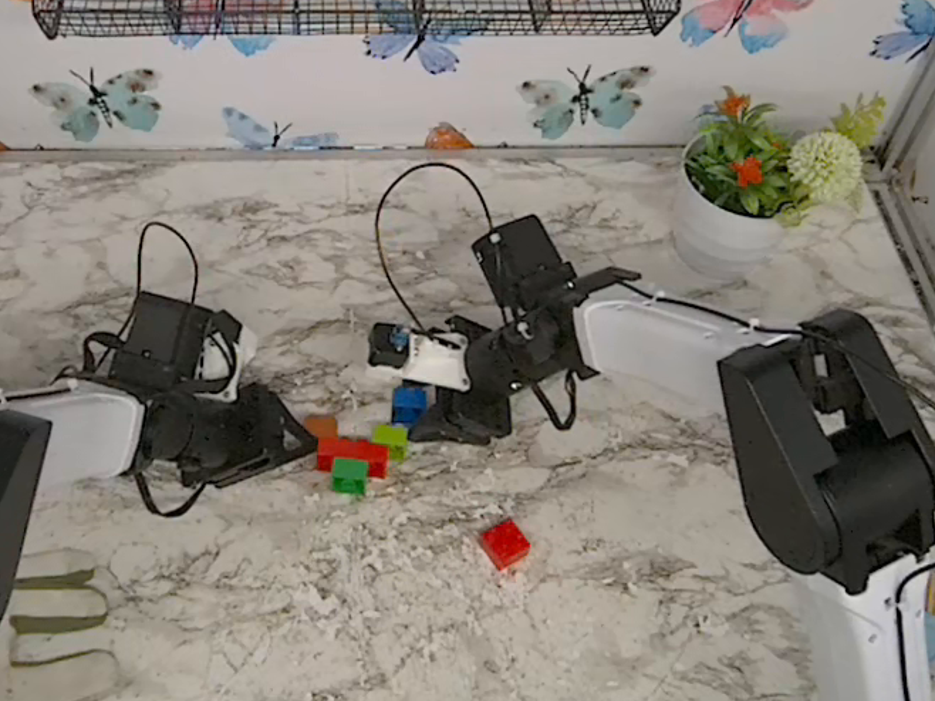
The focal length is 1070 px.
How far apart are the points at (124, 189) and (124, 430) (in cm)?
53.6
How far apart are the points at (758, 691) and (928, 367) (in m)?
0.397
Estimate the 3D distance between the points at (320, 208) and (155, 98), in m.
0.228
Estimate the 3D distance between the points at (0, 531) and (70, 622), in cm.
40.4
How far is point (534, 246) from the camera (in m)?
0.871
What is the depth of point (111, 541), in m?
0.939
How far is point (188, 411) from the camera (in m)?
0.855
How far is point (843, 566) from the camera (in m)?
0.585
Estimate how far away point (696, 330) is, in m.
0.671
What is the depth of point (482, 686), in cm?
86.3
